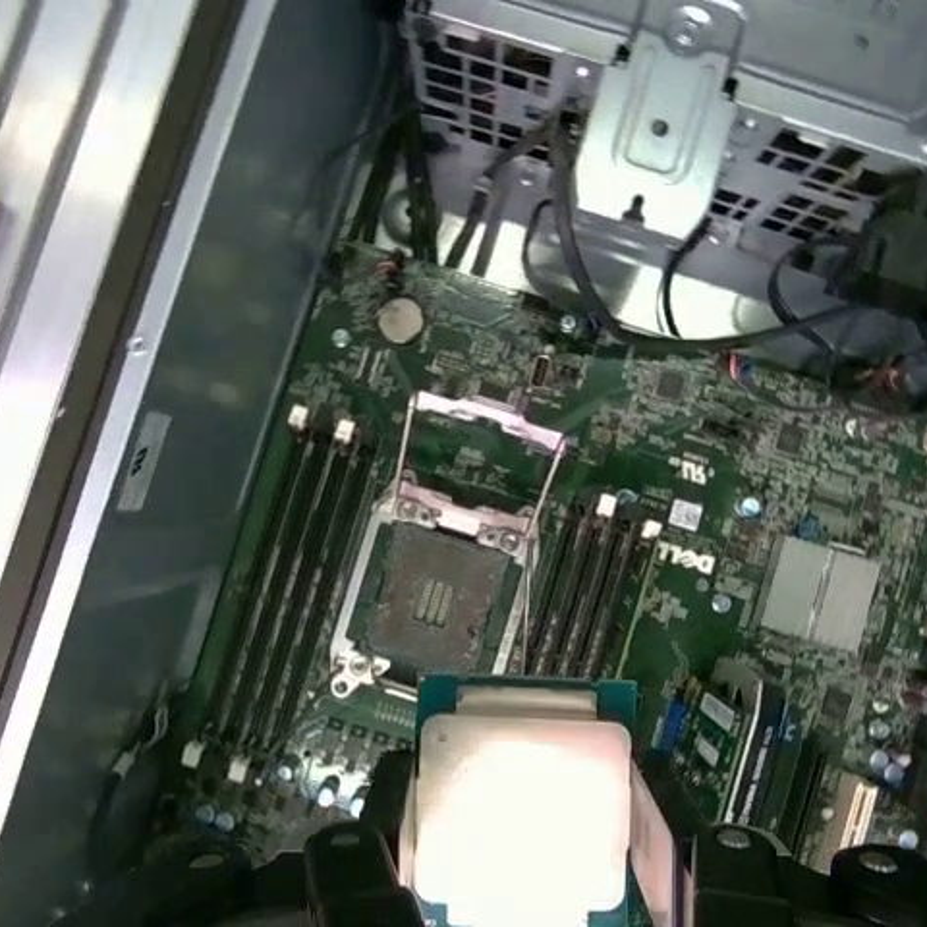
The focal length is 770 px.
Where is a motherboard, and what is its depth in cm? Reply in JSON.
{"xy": [497, 491], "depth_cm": 33.9}
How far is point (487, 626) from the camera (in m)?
0.33
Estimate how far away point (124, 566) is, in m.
0.24
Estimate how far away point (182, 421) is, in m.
0.24
